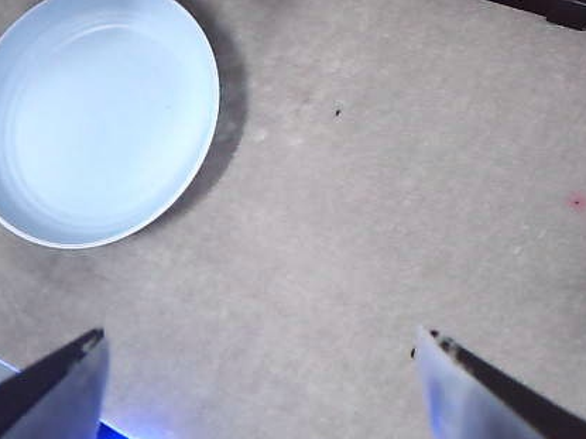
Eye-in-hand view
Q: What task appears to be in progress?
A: Possibly tabletop manipulation involving a plate.
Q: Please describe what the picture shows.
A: The picture shows a pale blue, round, shallow dish at the upper left of a mostly bare greyish surface with a few small dark specks and a small reddish spot, with two gripper fingers visible at the bottom.
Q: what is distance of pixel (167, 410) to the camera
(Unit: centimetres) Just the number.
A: 41.6
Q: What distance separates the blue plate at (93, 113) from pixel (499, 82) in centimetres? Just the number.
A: 28.7
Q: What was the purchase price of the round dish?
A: The price of the dish cannot be determined from the photo.
